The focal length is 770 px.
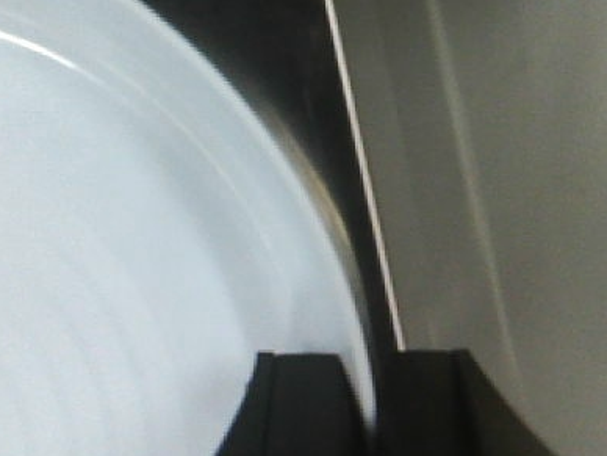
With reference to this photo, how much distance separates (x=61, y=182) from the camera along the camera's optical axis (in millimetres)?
143

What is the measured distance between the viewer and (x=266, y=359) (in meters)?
0.118

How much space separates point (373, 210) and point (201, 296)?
0.038 meters

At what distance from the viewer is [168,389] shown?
0.143 meters

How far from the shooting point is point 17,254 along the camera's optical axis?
0.146m

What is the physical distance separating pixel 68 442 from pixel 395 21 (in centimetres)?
86.2

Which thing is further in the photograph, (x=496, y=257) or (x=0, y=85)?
(x=496, y=257)

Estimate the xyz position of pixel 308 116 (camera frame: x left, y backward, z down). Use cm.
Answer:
(-0.1, -14.9, -2.1)

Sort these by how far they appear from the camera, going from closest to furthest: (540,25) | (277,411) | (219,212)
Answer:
(277,411)
(219,212)
(540,25)

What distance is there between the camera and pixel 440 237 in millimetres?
948

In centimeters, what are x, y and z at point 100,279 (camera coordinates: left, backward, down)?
(3.6, -14.5, 0.9)

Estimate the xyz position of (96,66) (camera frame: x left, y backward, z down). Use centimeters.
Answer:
(3.5, -13.7, -2.8)

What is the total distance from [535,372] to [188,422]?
0.859 meters

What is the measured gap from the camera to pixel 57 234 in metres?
0.145

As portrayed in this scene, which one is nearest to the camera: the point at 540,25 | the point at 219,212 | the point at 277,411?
the point at 277,411

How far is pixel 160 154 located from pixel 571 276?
2.842 feet

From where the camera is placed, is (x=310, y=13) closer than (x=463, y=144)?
Yes

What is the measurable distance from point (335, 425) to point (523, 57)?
0.896 m

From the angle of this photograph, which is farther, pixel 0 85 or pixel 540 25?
pixel 540 25

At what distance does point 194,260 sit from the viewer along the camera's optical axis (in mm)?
141

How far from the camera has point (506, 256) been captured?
0.937 meters

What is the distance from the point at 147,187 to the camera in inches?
5.54

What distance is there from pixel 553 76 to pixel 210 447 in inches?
34.32
